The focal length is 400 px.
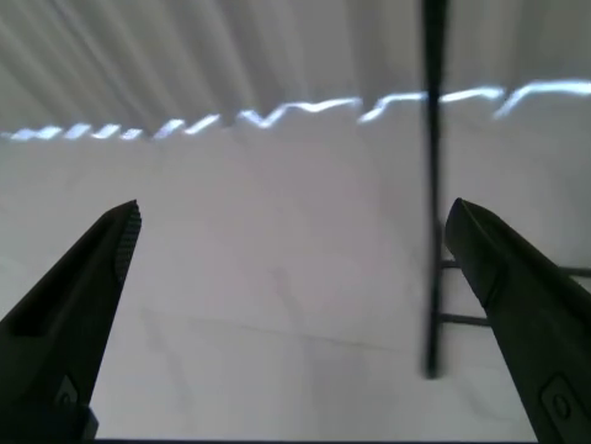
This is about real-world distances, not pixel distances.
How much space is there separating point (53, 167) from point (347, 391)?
5.162ft

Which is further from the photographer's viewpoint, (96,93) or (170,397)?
(96,93)

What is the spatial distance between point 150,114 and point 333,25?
799 mm

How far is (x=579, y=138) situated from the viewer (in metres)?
1.164

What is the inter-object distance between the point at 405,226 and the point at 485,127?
428mm

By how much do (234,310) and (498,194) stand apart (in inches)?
30.39

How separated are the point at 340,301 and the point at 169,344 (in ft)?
1.575

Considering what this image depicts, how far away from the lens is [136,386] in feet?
3.360

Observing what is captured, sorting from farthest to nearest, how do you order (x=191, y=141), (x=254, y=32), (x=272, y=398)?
(x=191, y=141) → (x=254, y=32) → (x=272, y=398)

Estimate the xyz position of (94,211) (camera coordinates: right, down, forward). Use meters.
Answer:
(-0.764, -0.040, 1.455)

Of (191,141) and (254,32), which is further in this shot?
(191,141)

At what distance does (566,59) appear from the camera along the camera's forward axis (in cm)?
122.7

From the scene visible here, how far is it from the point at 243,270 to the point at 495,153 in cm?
79.5

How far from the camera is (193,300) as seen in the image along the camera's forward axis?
1.143 m

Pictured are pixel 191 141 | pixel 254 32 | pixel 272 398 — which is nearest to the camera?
pixel 272 398

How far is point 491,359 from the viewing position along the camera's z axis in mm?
882

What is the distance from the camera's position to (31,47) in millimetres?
1422

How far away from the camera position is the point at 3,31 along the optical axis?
4.573ft

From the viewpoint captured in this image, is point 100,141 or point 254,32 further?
point 100,141

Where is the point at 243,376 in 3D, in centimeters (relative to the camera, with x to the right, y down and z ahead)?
(-13.1, 38.0, 98.0)

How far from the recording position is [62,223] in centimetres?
146.9

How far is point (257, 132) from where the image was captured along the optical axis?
150.1cm

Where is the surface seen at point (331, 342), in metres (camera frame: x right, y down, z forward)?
(0.084, 0.290, 0.983)
